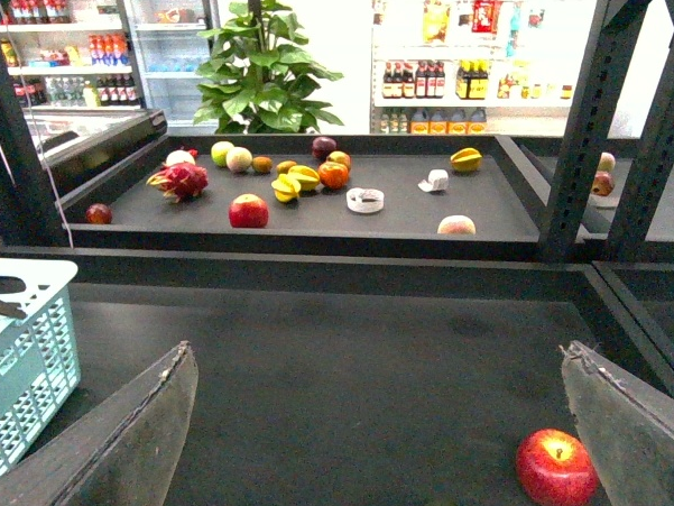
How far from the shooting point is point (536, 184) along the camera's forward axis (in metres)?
1.13

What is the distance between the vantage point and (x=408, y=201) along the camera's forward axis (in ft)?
4.00

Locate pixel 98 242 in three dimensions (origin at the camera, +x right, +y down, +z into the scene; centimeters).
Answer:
(-51.7, -2.2, 95.8)

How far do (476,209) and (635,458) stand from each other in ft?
3.72

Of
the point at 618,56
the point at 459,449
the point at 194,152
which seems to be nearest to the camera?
the point at 459,449

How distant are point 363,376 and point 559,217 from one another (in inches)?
17.64

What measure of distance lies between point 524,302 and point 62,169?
119.5 cm

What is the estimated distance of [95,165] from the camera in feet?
4.36

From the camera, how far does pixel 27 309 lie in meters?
0.51

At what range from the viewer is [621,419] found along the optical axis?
0.08 metres

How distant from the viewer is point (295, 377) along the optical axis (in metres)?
0.67

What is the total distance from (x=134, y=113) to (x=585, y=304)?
1.69 m

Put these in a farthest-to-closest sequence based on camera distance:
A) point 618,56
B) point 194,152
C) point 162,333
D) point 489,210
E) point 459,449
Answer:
1. point 194,152
2. point 489,210
3. point 162,333
4. point 618,56
5. point 459,449

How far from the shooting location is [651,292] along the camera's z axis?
2.634 feet

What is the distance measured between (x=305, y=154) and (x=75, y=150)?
735 mm

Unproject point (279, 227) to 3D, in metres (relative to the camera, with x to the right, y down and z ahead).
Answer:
(-0.141, -0.064, 1.104)

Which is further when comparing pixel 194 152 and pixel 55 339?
pixel 194 152

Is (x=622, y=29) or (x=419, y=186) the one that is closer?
(x=622, y=29)

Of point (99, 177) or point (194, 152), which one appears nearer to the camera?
point (99, 177)

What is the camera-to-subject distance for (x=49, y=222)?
0.91 m

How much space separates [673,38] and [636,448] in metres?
0.82

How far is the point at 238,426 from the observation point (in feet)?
1.95

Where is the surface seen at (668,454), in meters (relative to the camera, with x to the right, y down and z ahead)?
(0.053, 0.032, 0.071)
